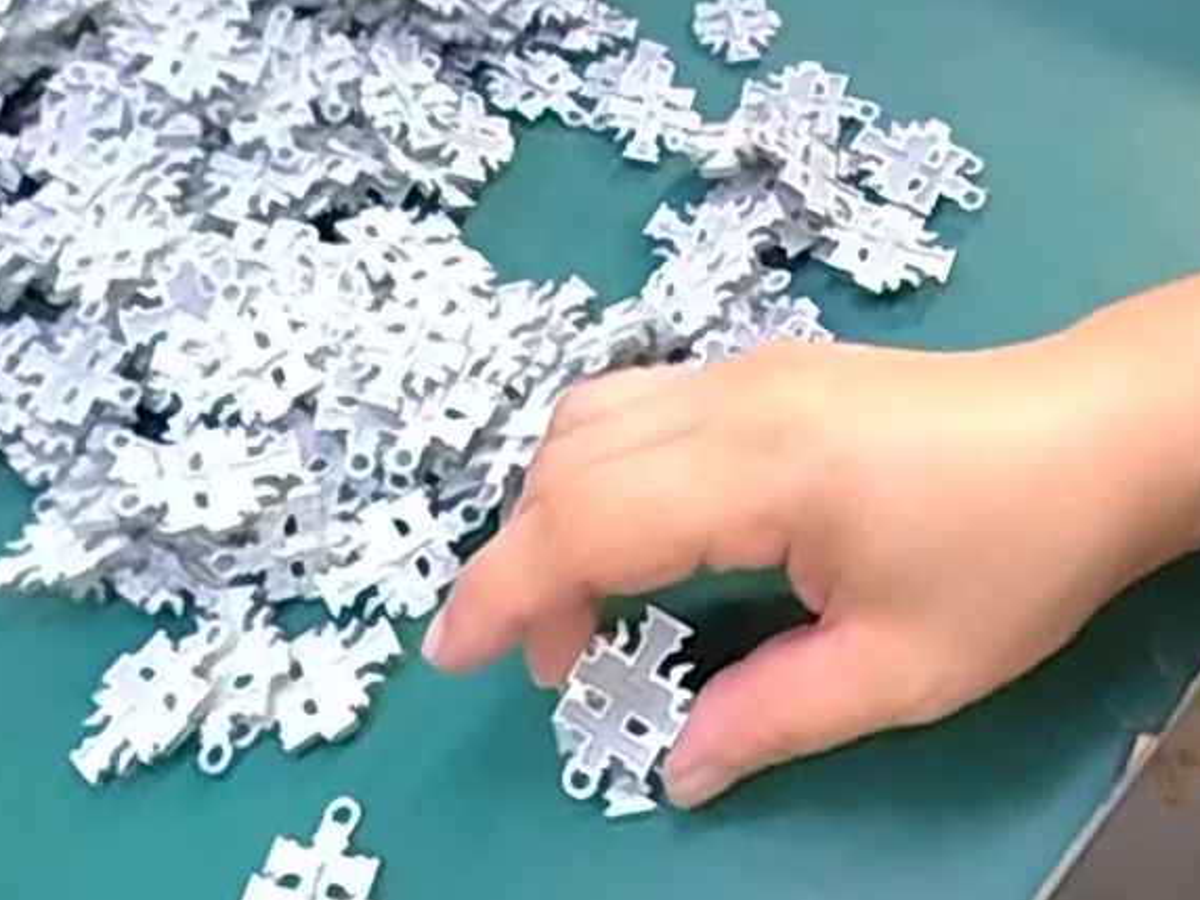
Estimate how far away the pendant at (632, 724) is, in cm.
27.8
